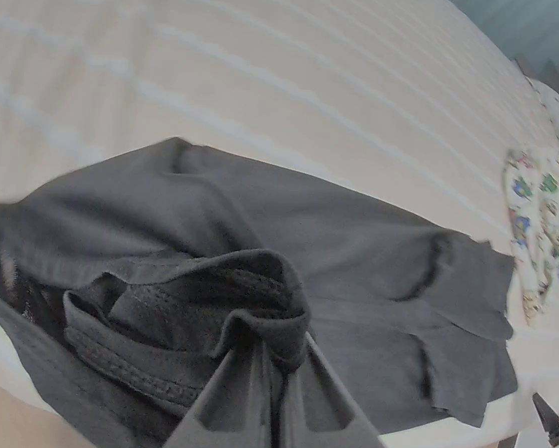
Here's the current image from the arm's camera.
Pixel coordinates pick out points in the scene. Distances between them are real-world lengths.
**Question:** how far is it pixel <65, 75> to pixel <373, 235>
A rough figure will do.
**Answer:** 0.30 m

**Question:** Which one is more in the foreground, pixel <238, 40> or pixel <65, 75>?
**Answer:** pixel <65, 75>

**Question:** Check whether the distance from the camera to pixel <258, 21> is below 0.1 m. Yes or no?
**Answer:** no

**Question:** Give me the depth of pixel <350, 374>. A rough figure will do.
**Answer:** 0.18 m

**Question:** Pixel <373, 235> — depth? A rough figure will do.
**Answer:** 0.21 m

**Question:** please estimate depth for pixel <398, 85>
A rough figure will do.
**Answer:** 0.32 m

